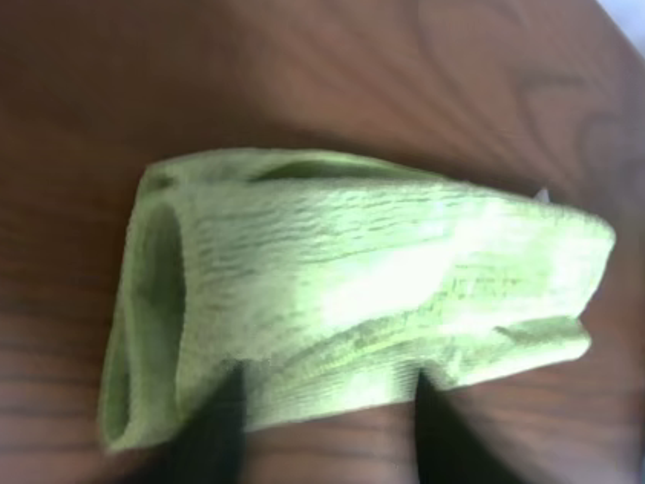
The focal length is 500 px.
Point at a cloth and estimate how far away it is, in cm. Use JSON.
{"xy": [339, 268], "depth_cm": 18.0}
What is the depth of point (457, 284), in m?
0.245
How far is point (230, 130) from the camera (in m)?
0.181
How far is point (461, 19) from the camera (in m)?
0.269
